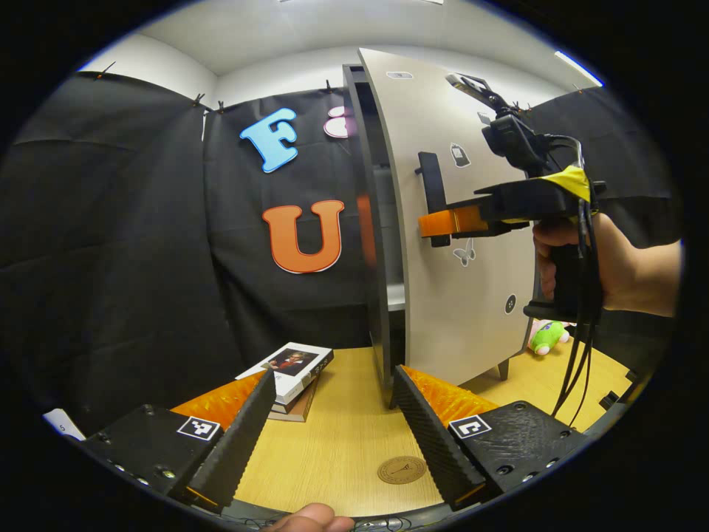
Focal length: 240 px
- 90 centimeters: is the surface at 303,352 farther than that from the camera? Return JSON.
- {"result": false}
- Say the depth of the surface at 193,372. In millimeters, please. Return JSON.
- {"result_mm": 626}
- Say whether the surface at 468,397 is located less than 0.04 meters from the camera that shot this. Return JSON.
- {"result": false}
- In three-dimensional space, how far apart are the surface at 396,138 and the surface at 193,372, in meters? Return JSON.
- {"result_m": 0.969}
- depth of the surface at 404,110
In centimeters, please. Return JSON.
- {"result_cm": 28.0}
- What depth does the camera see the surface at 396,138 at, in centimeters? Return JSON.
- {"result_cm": 28.0}
